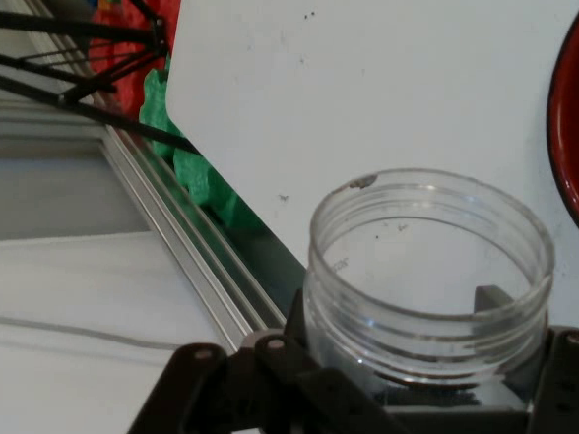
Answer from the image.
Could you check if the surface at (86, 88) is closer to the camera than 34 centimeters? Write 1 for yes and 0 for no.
0
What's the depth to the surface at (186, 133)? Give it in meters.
about 0.713 meters
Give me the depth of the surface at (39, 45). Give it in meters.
about 1.392 meters
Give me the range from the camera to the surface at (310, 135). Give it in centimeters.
about 51.0 centimeters
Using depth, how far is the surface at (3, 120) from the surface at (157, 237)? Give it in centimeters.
about 34.6 centimeters
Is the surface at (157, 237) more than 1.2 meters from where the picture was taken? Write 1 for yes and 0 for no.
0
